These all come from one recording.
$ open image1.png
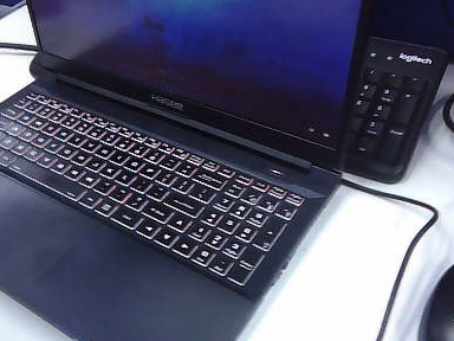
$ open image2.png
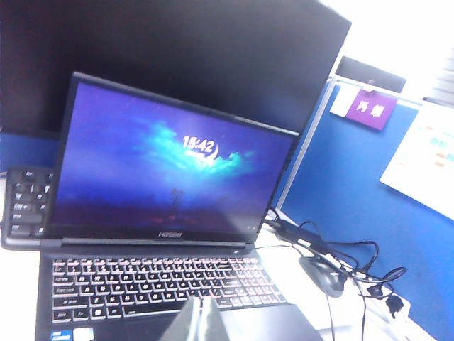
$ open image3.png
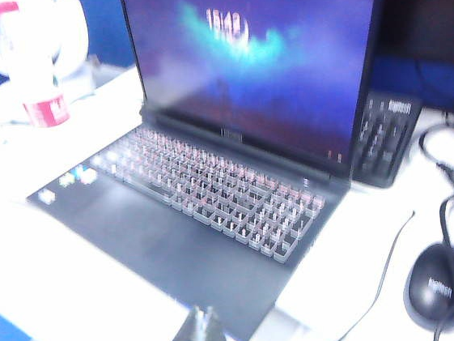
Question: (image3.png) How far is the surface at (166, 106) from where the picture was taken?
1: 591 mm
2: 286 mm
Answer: 1: 591 mm

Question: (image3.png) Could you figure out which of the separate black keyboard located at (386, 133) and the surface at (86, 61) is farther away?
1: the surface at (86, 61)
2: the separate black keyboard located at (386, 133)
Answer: 1: the surface at (86, 61)

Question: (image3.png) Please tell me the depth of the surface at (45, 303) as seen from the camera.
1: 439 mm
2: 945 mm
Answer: 1: 439 mm

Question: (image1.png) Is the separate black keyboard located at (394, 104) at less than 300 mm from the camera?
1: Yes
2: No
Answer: 2: No

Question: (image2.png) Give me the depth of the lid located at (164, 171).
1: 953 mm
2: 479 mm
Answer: 2: 479 mm

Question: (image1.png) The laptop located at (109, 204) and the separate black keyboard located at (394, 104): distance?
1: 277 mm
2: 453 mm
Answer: 1: 277 mm

